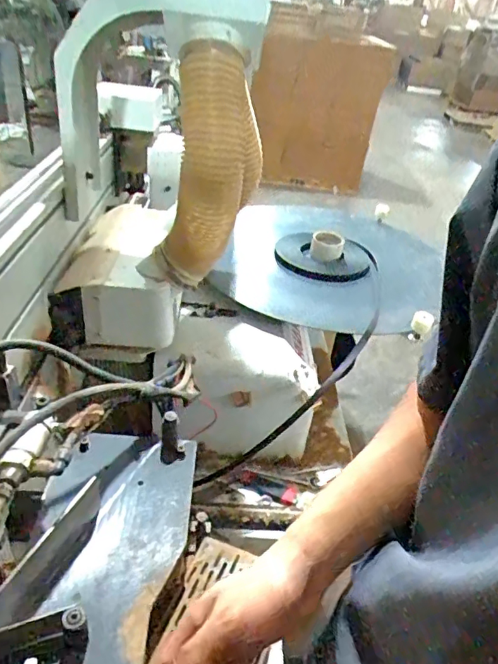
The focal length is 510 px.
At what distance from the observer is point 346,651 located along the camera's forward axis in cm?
36.3

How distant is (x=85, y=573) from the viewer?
58.2 cm

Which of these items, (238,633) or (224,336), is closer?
(238,633)

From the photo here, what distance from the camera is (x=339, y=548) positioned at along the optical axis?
0.419 metres

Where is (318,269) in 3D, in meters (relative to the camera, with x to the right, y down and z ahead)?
(0.177, -0.159, 1.291)

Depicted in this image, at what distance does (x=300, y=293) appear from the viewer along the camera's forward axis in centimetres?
121.1

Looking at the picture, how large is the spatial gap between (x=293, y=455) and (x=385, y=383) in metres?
1.108

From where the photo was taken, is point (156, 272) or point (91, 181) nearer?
point (156, 272)

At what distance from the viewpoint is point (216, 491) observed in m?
1.070

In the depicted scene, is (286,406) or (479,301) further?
(286,406)

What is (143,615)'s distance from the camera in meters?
0.542

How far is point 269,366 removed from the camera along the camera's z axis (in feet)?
3.409

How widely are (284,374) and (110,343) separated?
0.349 metres

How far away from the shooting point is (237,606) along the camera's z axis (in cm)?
38.0

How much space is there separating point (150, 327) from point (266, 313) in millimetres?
288

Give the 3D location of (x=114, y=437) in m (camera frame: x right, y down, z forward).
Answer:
(-0.198, 0.155, 0.743)

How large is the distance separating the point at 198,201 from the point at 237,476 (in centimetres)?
59.7

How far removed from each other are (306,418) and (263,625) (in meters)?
0.716

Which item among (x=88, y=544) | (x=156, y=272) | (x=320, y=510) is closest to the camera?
(x=320, y=510)

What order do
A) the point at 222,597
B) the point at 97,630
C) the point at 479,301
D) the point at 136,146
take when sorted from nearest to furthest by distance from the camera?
the point at 479,301
the point at 222,597
the point at 97,630
the point at 136,146

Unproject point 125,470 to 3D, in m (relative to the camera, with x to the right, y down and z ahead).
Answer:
(-0.173, 0.193, 0.708)

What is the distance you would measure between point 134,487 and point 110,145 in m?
0.808

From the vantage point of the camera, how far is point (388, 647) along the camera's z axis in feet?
1.054
